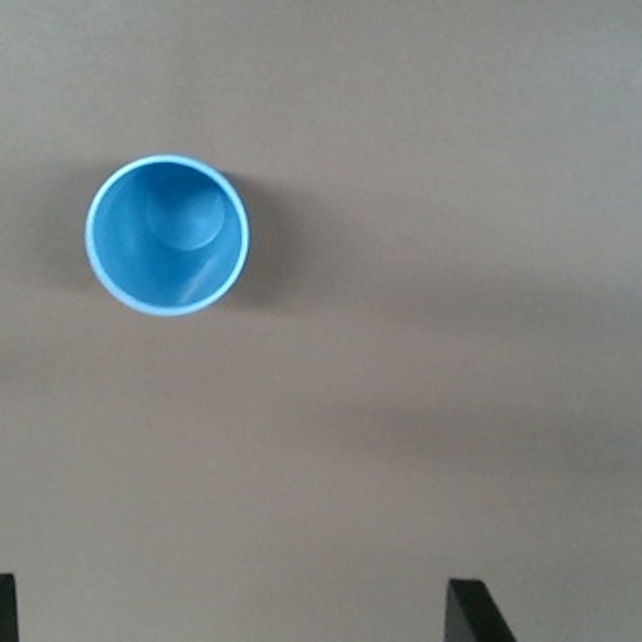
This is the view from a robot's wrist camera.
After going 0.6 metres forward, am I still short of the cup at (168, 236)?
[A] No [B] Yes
[A]

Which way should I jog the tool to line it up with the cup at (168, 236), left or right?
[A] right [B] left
[B]

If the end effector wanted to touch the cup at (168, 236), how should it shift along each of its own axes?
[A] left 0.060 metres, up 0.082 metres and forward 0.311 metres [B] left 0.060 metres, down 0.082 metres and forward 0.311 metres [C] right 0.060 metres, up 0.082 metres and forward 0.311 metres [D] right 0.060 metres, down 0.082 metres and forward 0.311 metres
[A]

